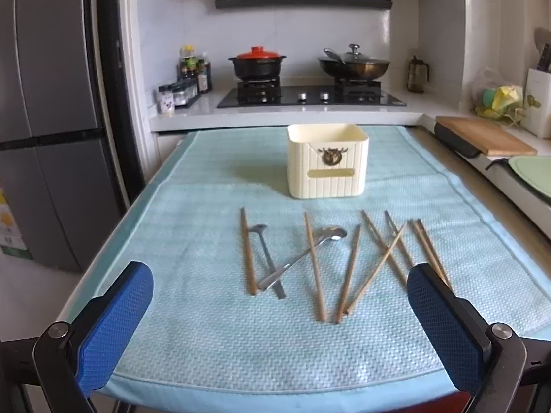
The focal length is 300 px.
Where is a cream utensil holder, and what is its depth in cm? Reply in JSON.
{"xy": [325, 156], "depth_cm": 59.2}
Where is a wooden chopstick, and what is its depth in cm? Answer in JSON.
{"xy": [355, 242], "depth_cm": 49.5}
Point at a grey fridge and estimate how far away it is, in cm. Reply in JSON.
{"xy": [41, 174], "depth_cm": 110.3}
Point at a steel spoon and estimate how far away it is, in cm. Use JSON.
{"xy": [331, 231], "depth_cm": 52.7}
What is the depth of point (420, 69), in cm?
137.2
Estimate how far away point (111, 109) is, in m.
0.977
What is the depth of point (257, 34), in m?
1.458
